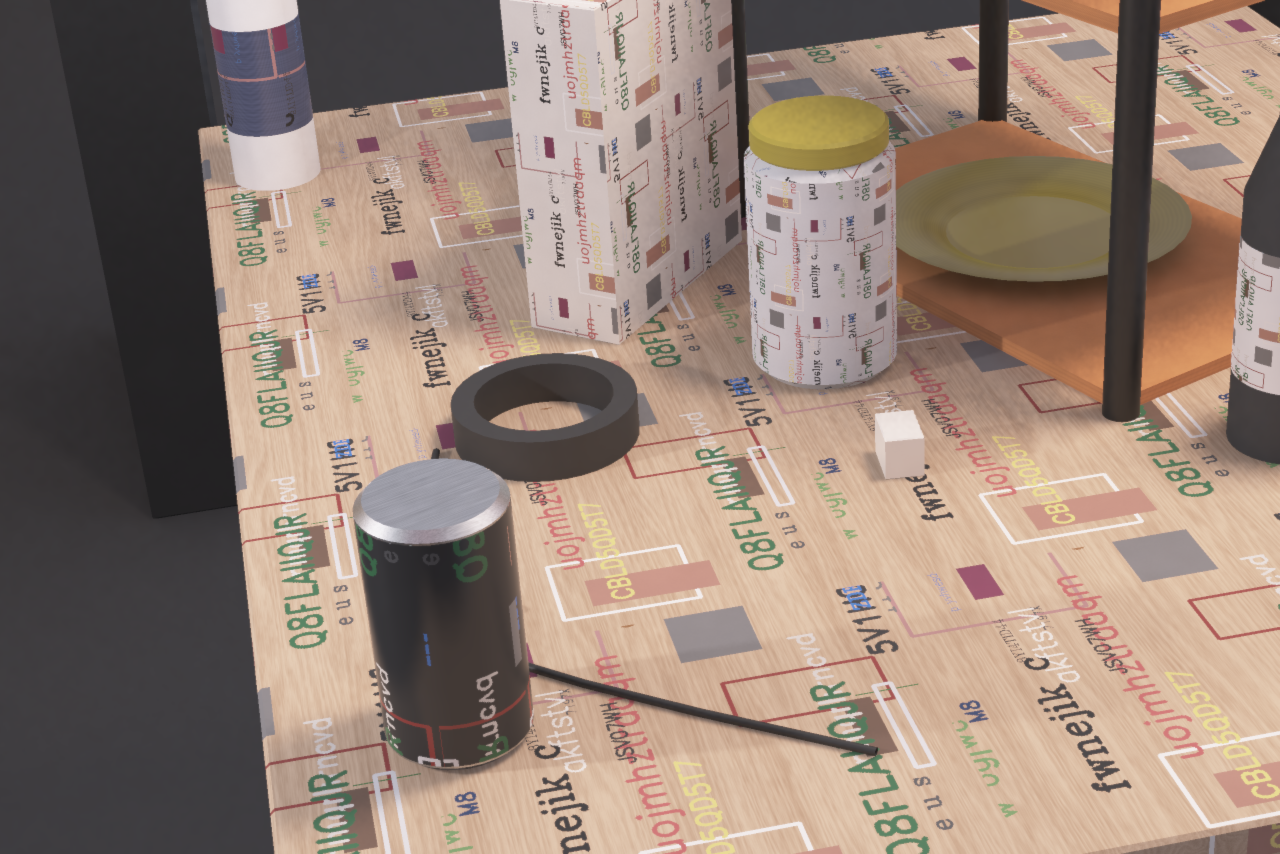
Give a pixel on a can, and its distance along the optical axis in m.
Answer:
[445,612], 0.921 m

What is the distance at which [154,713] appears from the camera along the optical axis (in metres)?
2.541

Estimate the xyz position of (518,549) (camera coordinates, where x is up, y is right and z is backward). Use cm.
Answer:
(-6.1, -6.1, -111.8)

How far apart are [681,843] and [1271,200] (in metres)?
0.438

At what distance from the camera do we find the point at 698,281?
54.23 inches

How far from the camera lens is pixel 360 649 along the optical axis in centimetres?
105.0

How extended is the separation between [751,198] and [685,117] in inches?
5.24

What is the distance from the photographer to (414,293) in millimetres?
1388

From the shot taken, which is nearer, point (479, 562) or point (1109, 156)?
point (479, 562)

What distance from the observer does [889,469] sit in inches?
45.34

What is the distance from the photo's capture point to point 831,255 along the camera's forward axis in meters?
1.199

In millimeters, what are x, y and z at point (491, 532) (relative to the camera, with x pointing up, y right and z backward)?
(-43, -61, -916)

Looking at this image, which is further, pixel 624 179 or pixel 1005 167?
pixel 1005 167

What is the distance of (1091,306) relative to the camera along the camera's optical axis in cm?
129.4

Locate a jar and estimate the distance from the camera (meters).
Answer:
[821, 241], 1.195 meters

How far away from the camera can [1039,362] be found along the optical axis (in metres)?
1.246

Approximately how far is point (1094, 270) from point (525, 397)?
13.49 inches

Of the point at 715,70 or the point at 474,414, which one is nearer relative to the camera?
the point at 474,414

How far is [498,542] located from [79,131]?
6.168 ft
